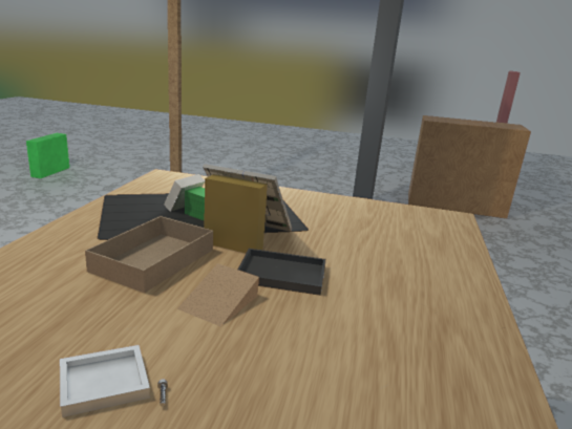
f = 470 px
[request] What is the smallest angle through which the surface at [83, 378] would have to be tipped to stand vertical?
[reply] 90°.
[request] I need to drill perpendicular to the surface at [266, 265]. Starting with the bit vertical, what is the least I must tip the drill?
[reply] 0°.
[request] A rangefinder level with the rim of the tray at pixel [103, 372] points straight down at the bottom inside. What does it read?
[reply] 0.8 cm.
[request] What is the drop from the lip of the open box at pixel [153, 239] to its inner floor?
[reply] 3.6 cm.
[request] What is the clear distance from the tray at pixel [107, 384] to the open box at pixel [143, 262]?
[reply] 14.7 cm.
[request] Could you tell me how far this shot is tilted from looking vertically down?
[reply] 69°.
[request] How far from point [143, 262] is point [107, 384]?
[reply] 30.2 cm.
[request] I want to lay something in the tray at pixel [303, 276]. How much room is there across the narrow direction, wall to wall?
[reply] 9.3 cm.
